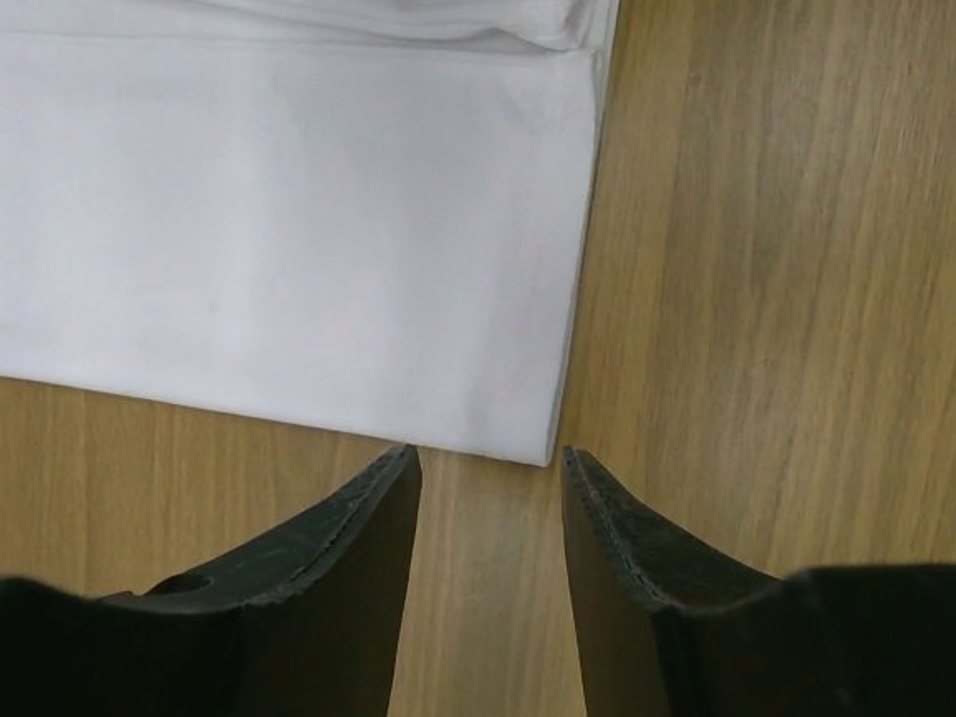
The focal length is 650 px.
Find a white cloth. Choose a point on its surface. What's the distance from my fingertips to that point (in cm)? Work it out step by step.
Where the fingertips would meet: pixel (487, 459), depth ≈ 14.9 cm
White cloth: pixel (312, 230), depth ≈ 20.8 cm
Forward = object depth - fingertip depth = 20.8 - 14.9 = 5.9 cm
Right of the fingertips ≈ -5.9 cm
Down from the fingertips ≈ -6.7 cm
Distance = √(forward² + right² + down²) = √(5.9² + (-5.9)² + (-6.7)²) = 10.7 cm
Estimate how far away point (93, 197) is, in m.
0.217
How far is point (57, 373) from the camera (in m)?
0.227
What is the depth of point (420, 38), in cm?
19.7
